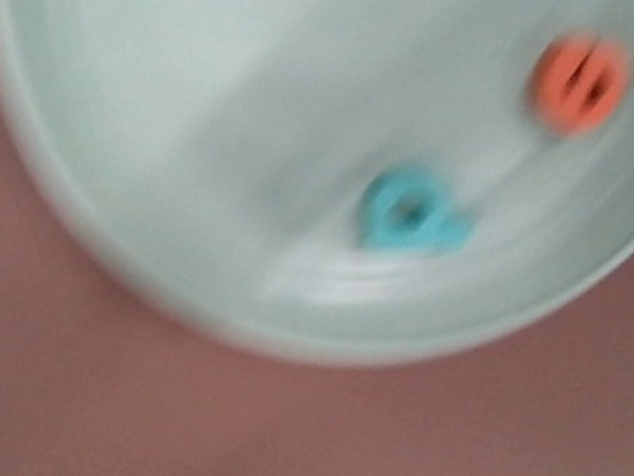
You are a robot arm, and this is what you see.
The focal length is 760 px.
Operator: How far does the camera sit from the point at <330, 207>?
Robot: 8.8 inches
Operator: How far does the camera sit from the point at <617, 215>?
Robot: 8.9 inches
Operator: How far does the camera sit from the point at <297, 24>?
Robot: 7.9 inches
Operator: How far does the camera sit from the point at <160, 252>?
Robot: 8.0 inches
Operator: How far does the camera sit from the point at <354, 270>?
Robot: 9.1 inches
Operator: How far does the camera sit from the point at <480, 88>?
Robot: 8.5 inches
